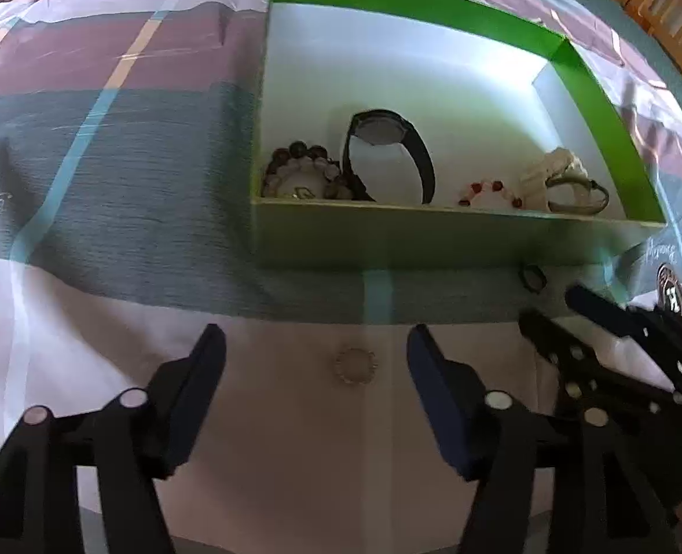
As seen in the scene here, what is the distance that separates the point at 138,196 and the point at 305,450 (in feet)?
0.55

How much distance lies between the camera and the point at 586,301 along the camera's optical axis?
0.19m

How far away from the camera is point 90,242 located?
0.17 meters

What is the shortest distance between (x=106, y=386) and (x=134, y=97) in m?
0.20

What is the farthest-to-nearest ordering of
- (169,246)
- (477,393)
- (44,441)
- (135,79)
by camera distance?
(135,79) → (169,246) → (477,393) → (44,441)

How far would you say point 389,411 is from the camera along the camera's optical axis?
0.17 m

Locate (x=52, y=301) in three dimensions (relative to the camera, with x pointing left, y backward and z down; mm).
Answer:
(145, -138, 17)

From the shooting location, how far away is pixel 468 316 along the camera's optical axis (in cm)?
19.8

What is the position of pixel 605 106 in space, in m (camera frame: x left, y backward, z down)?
(-0.228, -0.213, -0.133)

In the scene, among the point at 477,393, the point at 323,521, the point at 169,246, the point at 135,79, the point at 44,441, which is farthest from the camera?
the point at 135,79

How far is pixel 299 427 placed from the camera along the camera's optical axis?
162 mm

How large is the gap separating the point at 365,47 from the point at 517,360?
266 millimetres

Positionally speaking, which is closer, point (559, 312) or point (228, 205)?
point (228, 205)

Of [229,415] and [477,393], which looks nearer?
[477,393]

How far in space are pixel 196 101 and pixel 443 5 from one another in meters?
0.21

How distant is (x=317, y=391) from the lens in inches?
6.65

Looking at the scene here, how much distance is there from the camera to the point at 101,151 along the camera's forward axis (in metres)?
0.18

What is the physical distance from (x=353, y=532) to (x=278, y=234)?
0.500ft

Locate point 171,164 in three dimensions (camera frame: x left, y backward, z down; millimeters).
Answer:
(103, -191, -67)

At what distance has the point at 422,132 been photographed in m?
0.24

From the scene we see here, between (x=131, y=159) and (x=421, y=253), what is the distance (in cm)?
18.2

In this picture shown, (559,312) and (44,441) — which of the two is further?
(559,312)

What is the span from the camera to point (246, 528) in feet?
0.45
